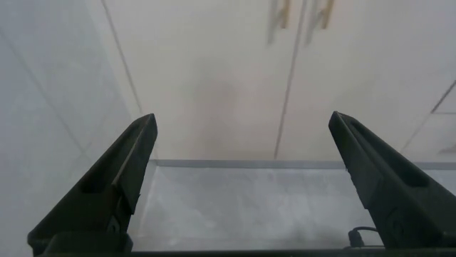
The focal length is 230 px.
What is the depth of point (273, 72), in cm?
57.3
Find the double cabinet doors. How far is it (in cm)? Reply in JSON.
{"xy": [213, 78], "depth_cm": 58.5}
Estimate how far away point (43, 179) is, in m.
0.361
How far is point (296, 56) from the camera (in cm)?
54.5
